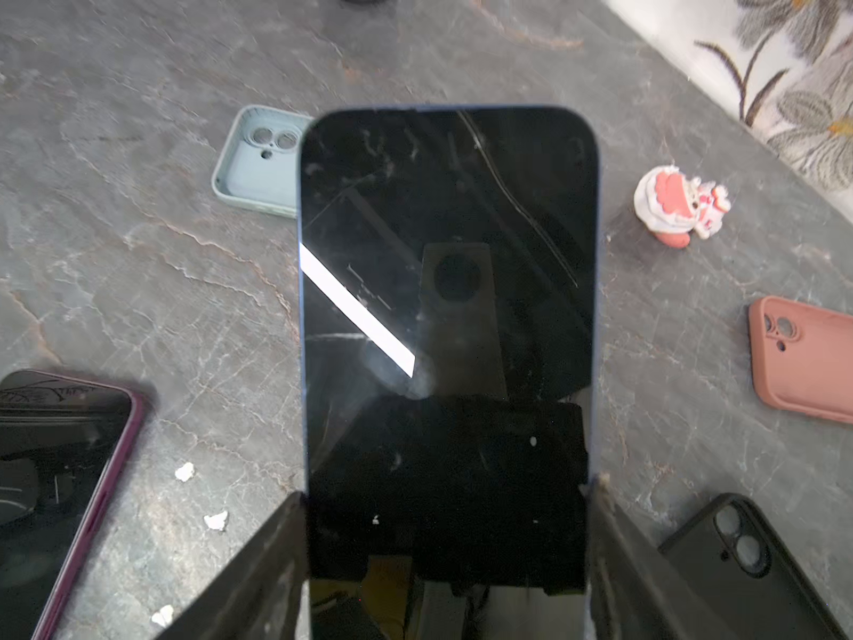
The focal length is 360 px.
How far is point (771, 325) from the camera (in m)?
0.27
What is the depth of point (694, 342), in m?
0.26
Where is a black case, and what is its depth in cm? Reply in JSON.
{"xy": [769, 605], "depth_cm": 20.3}
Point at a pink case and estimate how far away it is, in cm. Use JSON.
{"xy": [841, 367], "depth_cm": 26.0}
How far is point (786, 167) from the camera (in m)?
0.33
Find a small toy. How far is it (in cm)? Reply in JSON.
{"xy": [681, 205], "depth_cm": 24.9}
